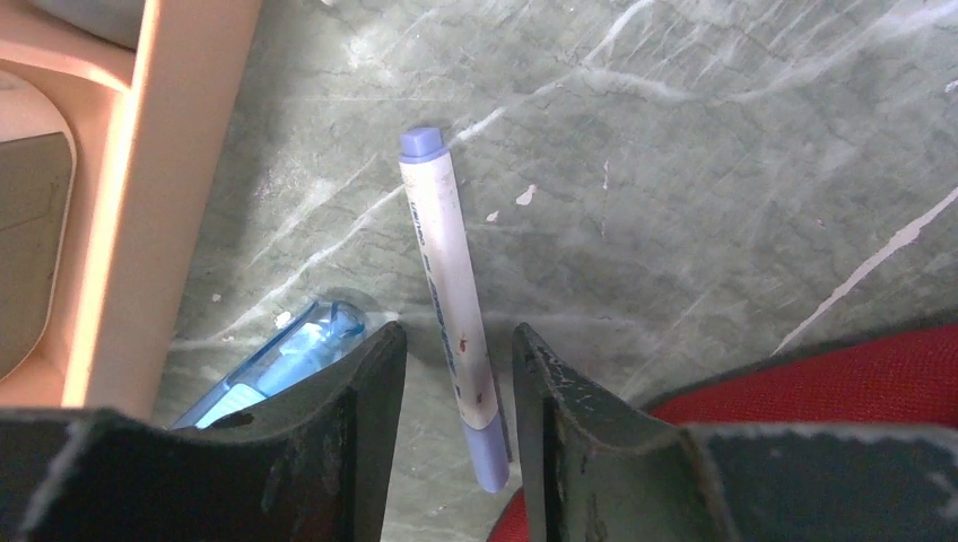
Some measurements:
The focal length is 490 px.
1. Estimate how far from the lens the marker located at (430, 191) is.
12 centimetres
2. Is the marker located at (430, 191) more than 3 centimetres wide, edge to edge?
No
